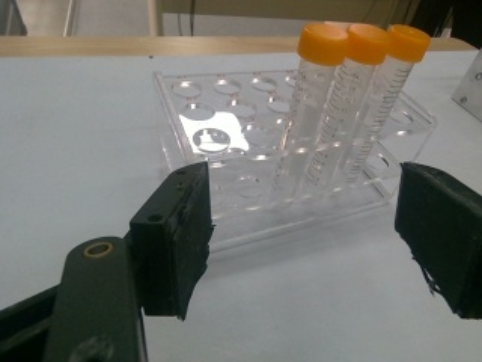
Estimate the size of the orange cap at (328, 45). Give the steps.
Physical span ≈ 2.0 cm
Edge pixels: (300, 38), (345, 50)
Span in the image = √((345 - 300)² + (50 - 38)²) = 47 px
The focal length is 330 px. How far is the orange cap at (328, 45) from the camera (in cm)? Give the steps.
Depth = focal length × physical span / span in the image = 330 × 2.0 / 47 = 14.0 cm
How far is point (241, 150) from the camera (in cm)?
15.6
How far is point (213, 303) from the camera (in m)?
0.170
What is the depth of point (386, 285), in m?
0.194
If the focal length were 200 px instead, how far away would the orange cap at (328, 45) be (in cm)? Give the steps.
Depth = focal length × physical span / span in the image = 200 × 2.0 / 47 = 8.5 cm
